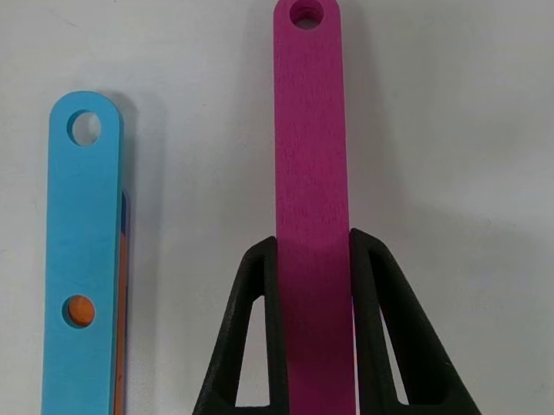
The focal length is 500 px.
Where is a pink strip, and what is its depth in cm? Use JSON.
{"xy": [308, 128], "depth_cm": 12.6}
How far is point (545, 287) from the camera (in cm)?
13.8
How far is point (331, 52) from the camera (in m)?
0.127
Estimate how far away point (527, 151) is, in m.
0.136
